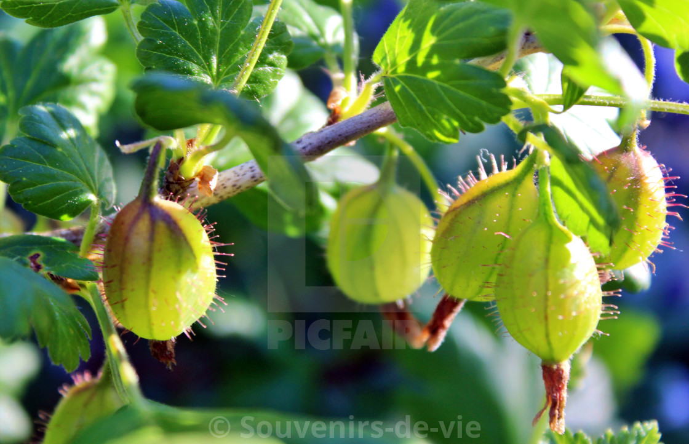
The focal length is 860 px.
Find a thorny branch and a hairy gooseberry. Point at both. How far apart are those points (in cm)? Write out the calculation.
Thorny branch: pixel (303, 147), depth ≈ 11.6 cm
Hairy gooseberry: pixel (549, 297), depth ≈ 9.8 cm
Difference across the image ≈ 3.4 cm
Depth difference = 11.6 - 9.8 = 1.8 cm
Total distance = √(difference across the image² + depth difference²) = √(3.4² + 1.8²) = 3.8 cm
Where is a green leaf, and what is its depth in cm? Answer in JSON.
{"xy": [225, 428], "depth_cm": 9.1}
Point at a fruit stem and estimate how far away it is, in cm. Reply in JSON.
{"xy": [114, 352], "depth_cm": 10.4}
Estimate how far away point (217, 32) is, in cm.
11.1
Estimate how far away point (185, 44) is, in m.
0.110
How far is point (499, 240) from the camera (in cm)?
10.7
